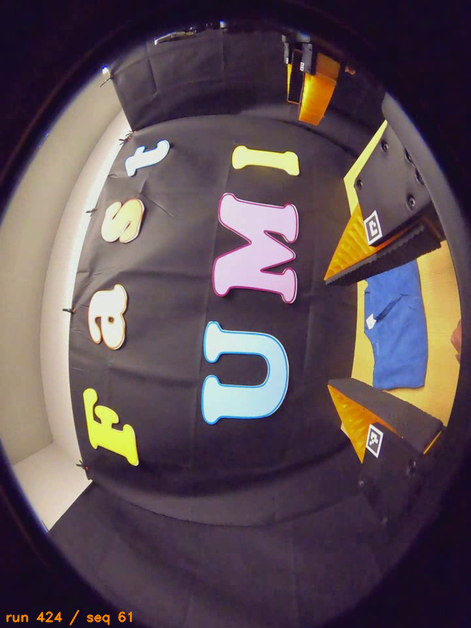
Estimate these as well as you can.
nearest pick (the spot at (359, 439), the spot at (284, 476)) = the spot at (359, 439)
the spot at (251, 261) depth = 63 cm
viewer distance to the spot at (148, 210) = 63 cm
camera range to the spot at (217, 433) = 61 cm
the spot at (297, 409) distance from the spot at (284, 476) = 34 cm
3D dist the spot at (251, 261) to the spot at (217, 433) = 57 cm
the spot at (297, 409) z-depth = 62 cm
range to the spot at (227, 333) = 62 cm
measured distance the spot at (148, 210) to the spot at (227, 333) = 55 cm
